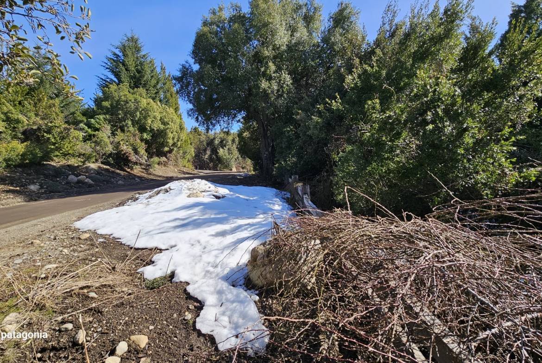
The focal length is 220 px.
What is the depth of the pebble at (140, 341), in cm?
177.2
